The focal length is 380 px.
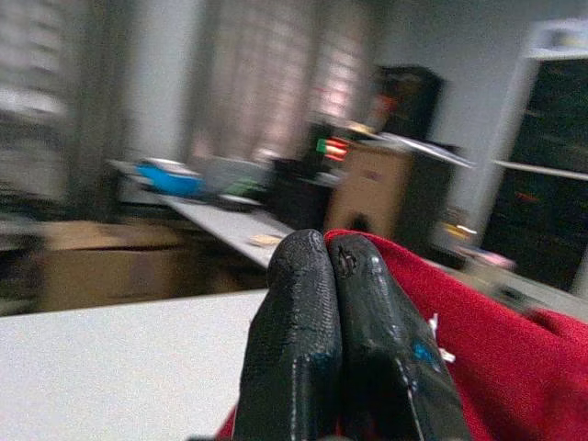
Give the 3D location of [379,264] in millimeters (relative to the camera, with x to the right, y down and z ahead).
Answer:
(17, 9, 77)

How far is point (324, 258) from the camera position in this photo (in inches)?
3.10

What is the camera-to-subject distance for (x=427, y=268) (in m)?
0.111

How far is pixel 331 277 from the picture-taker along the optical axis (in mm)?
74

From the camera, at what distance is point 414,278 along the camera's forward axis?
4.25 inches

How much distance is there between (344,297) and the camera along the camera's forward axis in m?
0.070

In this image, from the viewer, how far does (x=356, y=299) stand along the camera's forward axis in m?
0.068

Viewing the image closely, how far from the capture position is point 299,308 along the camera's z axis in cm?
6.3

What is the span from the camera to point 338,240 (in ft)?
0.289

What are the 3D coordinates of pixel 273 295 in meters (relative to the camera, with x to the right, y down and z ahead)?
(-0.005, 0.014, 0.070)

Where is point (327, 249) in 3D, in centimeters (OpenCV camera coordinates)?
(0.7, 0.6, 8.6)

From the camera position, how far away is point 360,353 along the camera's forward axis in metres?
0.060
